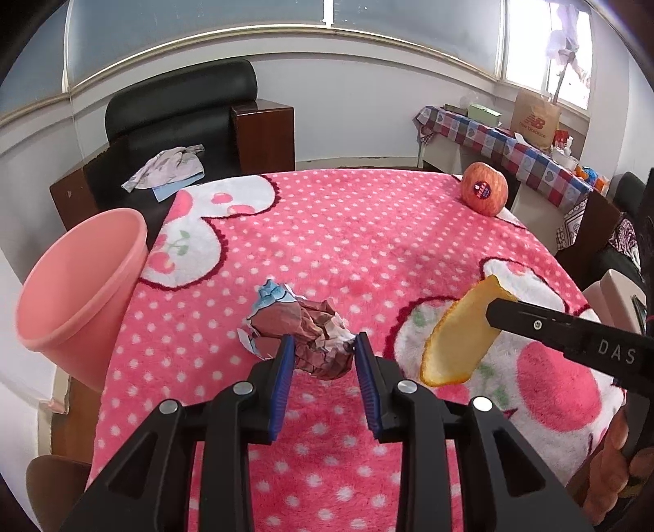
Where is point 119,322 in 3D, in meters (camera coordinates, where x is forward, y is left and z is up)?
(0.175, 0.194, -0.042)

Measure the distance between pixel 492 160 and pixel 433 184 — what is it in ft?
4.040

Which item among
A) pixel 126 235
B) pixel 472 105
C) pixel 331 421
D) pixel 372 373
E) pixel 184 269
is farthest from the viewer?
pixel 472 105

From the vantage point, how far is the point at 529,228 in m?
1.062

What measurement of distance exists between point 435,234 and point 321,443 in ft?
0.808

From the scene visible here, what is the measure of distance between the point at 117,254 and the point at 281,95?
1357 mm

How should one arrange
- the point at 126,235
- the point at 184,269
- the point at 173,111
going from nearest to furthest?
the point at 184,269 < the point at 126,235 < the point at 173,111

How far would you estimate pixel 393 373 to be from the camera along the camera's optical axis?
8.8 cm

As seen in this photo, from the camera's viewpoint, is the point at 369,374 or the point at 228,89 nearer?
the point at 369,374

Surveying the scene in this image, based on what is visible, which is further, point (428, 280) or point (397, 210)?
point (397, 210)

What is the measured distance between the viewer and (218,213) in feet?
0.927

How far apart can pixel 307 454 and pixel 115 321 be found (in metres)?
0.201

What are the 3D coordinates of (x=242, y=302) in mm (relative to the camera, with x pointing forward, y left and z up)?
(195, 67, -20)

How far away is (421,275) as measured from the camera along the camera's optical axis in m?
0.224

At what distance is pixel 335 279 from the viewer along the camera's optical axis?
0.707 ft

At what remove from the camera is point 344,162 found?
64.15 inches

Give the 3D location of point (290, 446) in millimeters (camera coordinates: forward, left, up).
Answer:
(118, 20, -95)

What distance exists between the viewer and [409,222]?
0.937 ft

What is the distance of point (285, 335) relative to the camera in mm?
121

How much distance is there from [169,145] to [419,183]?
3.653 feet

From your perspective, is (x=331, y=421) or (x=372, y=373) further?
(x=331, y=421)

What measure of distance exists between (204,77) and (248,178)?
1.056 m

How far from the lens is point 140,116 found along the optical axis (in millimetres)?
768
